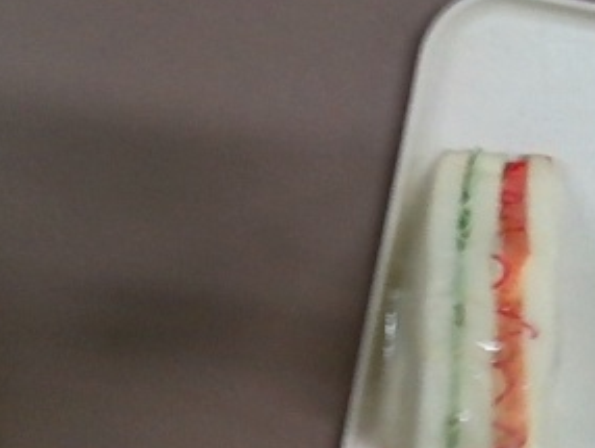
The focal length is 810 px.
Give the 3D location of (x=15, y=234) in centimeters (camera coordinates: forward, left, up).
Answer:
(37.2, 12.6, -0.5)

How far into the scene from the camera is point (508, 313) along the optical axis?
291 mm

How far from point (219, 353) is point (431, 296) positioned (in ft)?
0.38

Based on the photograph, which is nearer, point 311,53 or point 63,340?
point 311,53

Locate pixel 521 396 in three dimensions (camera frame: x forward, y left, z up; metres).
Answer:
(0.275, -0.078, -0.060)

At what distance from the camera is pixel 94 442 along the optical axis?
0.38 m

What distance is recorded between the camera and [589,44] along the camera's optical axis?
1.097 ft

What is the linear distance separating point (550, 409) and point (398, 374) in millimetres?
91

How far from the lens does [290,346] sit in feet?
1.21

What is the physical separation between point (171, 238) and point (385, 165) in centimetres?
10.1

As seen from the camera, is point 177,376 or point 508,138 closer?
point 508,138

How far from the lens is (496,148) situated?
1.131 ft

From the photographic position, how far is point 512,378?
0.28 meters

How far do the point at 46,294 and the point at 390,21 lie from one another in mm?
196

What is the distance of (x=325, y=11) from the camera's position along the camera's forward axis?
344mm

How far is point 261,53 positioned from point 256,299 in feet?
0.35

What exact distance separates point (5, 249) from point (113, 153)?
6.7 centimetres

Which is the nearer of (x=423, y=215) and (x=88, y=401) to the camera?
(x=423, y=215)

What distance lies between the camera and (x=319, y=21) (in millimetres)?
345

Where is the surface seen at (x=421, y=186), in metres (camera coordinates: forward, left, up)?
(0.349, -0.054, 0.016)

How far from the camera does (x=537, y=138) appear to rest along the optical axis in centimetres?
34.2
